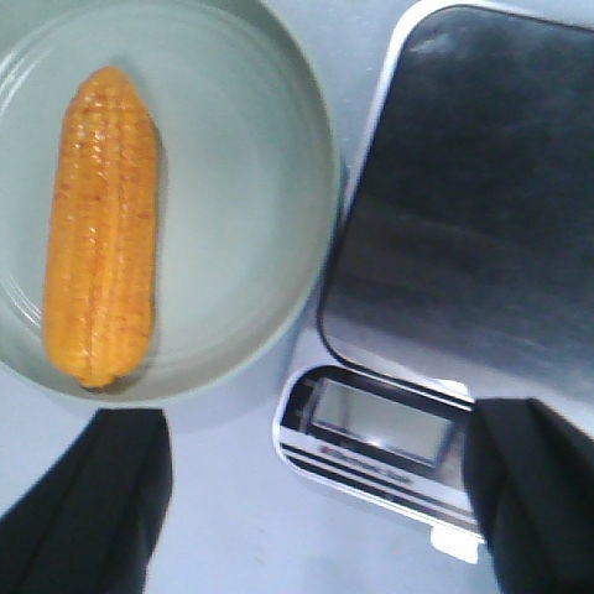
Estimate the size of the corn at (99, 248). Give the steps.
Physical size ~ 13.3 cm
Endpoints: (94, 386), (107, 67)
Apparent size = sqrt((107 - 94)**2 + (386 - 67)**2) = 319 px
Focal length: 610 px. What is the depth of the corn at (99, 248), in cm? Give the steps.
Depth = focal length * physical size / apparent size = 610 * 13.3 / 319 = 25.4 cm
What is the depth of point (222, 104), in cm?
27.3
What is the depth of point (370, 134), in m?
0.231
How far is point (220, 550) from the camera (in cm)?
29.5
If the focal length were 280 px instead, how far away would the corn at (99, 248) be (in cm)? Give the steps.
Depth = focal length * physical size / apparent size = 280 * 13.3 / 319 = 11.7 cm
